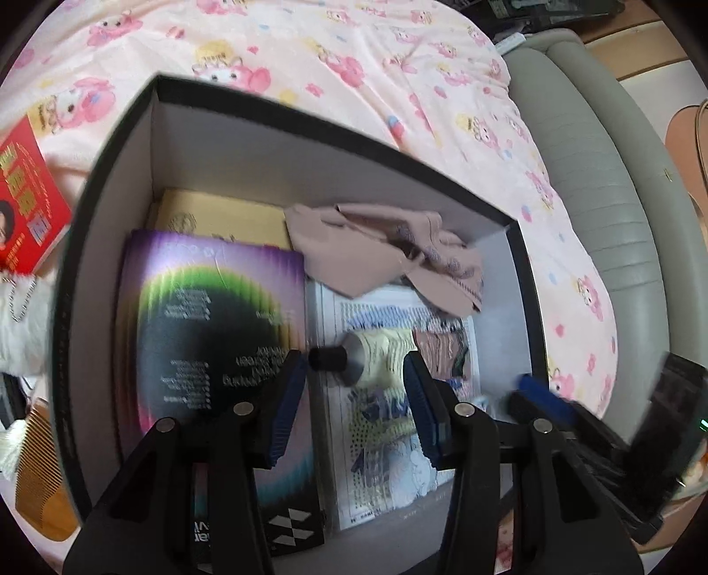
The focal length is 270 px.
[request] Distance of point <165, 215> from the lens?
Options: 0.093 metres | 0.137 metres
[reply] 0.137 metres
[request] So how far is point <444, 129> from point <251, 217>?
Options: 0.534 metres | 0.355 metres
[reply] 0.355 metres
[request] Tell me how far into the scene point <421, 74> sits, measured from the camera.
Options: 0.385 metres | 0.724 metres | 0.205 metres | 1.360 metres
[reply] 0.385 metres
